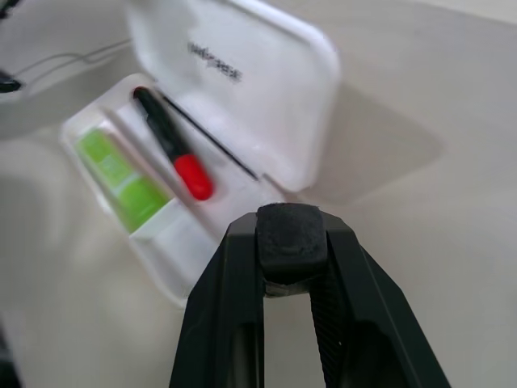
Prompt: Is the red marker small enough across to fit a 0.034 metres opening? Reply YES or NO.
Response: YES.

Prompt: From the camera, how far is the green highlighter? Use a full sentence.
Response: From where the picture was taken, the green highlighter is about 0.197 metres away.

